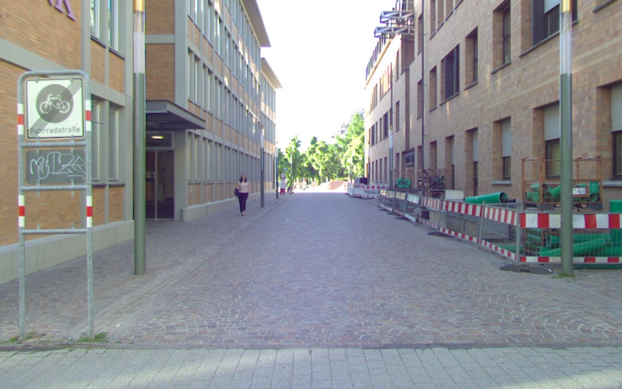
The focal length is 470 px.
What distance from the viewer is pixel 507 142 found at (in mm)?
15820

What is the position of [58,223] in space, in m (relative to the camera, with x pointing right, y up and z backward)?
(-4.88, -0.54, -9.07)

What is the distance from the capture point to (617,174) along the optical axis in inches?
404

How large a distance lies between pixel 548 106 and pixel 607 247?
594cm

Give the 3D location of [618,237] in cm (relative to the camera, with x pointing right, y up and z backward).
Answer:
(564, -76, -867)

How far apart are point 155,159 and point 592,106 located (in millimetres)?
18152

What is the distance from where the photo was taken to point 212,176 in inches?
887

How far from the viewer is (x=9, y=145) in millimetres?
7599

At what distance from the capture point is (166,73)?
57.7 ft

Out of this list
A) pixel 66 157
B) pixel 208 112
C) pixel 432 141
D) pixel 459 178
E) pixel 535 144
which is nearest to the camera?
pixel 66 157

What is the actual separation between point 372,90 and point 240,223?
3674cm

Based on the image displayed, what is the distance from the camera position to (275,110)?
58161 millimetres

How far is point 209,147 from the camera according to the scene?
22465 mm

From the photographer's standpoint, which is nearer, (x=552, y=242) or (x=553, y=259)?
(x=553, y=259)

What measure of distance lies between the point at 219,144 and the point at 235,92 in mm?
5692

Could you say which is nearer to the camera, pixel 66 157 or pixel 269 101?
pixel 66 157

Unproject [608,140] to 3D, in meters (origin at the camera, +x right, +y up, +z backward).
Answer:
(6.48, 1.15, -10.22)

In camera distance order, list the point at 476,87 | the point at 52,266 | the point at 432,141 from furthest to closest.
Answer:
the point at 432,141 → the point at 476,87 → the point at 52,266

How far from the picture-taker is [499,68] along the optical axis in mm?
15501

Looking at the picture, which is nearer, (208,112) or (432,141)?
(208,112)

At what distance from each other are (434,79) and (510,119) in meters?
10.3

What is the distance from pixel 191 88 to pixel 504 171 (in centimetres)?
1228

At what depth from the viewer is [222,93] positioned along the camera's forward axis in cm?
2487
